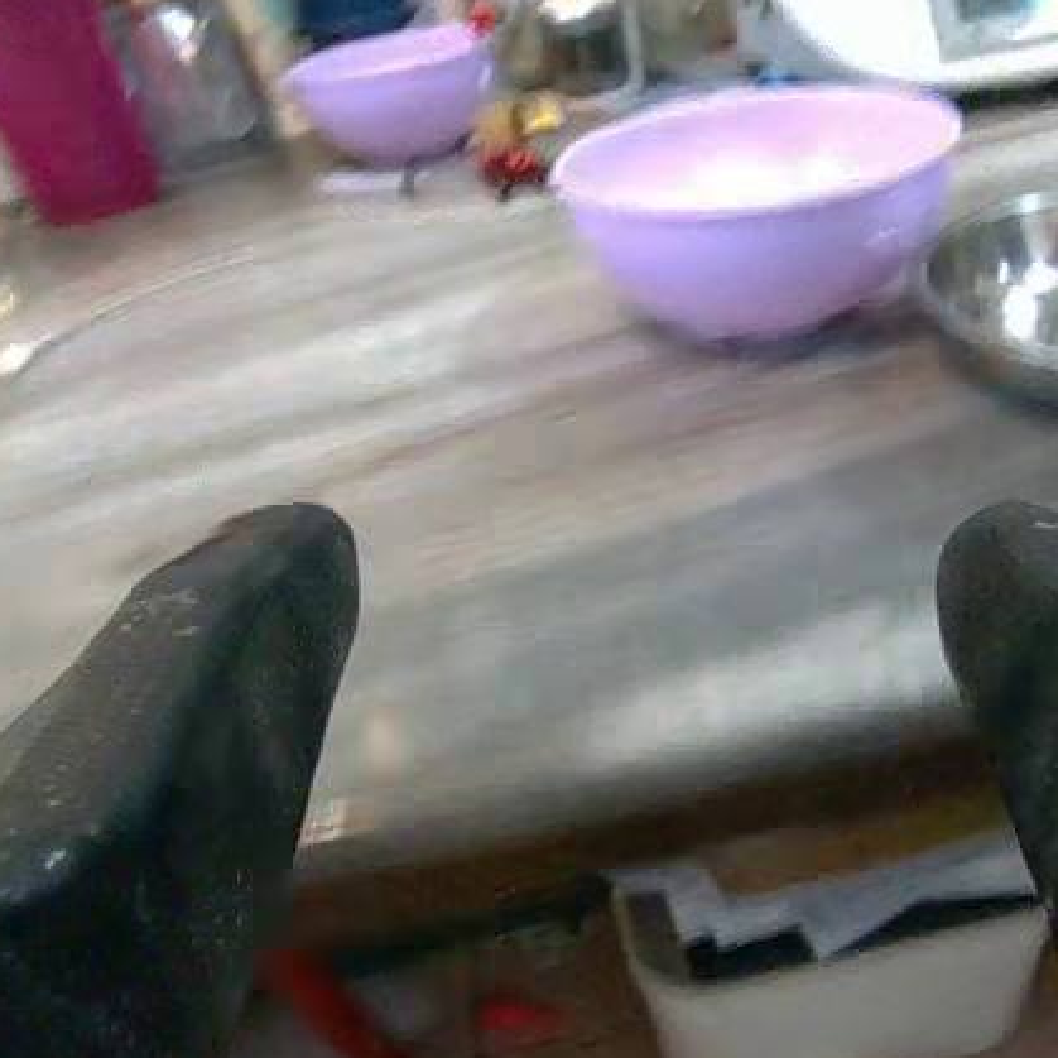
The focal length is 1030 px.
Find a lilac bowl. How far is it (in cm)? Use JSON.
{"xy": [746, 213], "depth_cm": 30.0}
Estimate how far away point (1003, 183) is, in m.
0.451
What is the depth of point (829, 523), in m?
0.262
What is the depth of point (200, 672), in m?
0.067
